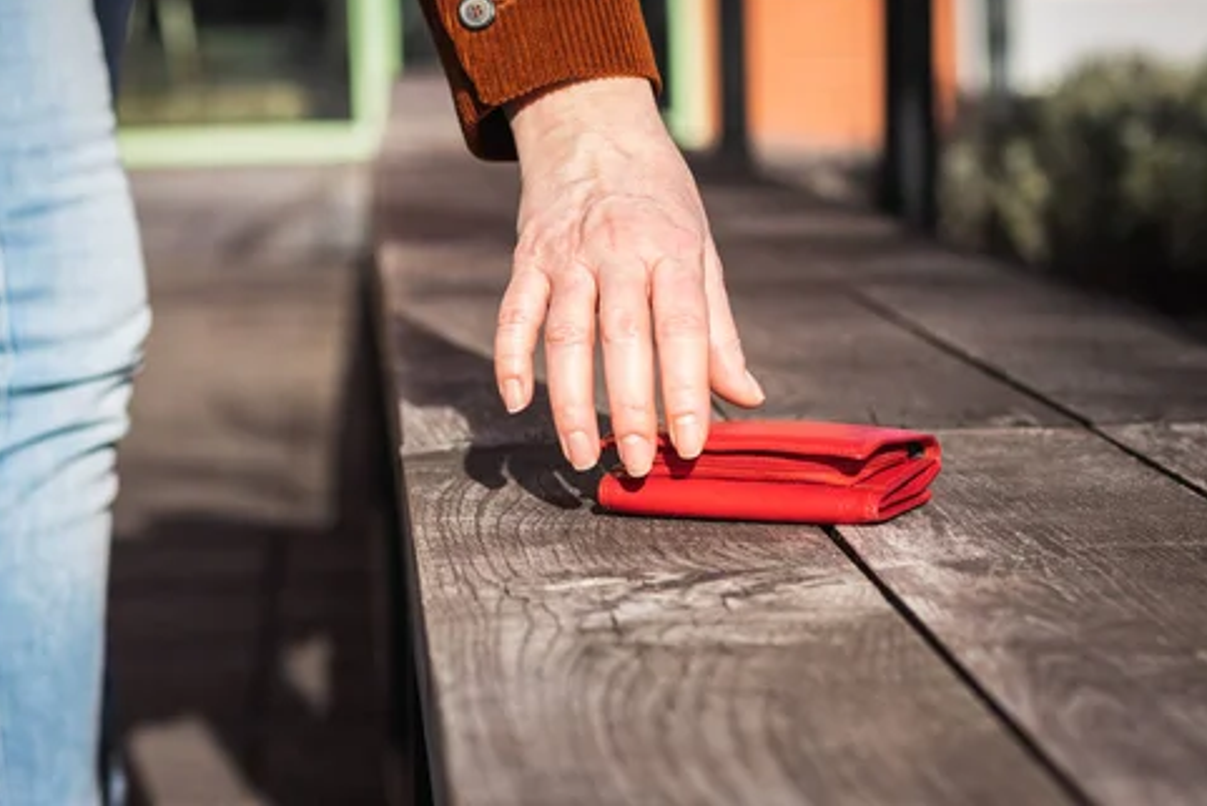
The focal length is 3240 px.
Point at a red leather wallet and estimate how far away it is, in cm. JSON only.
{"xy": [786, 475], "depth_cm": 119.2}
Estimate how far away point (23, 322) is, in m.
1.40
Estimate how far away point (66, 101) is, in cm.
140.6
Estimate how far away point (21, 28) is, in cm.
139.2
